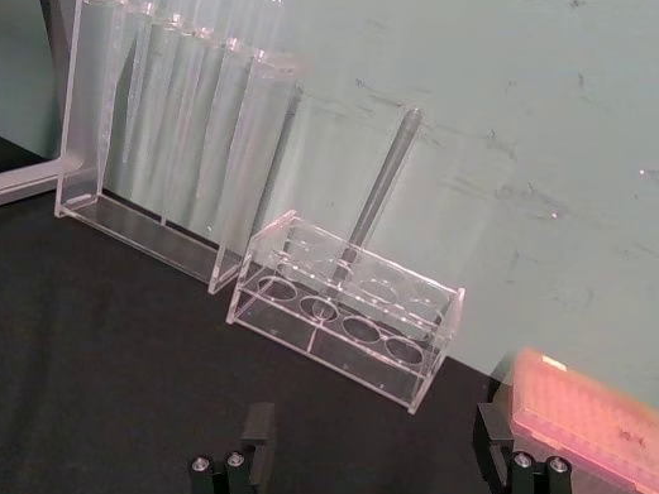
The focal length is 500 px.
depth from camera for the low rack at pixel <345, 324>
~40.8cm.
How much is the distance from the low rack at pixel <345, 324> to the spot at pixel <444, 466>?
~13.6cm.
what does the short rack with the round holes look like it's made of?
clear plastic, probably acrylic
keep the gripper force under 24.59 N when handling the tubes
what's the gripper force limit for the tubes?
24.59 N
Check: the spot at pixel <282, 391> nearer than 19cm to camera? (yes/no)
No.
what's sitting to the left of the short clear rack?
a taller clear rack holding tubes
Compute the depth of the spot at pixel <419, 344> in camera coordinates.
~41.5cm.
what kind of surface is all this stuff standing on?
a flat black surface
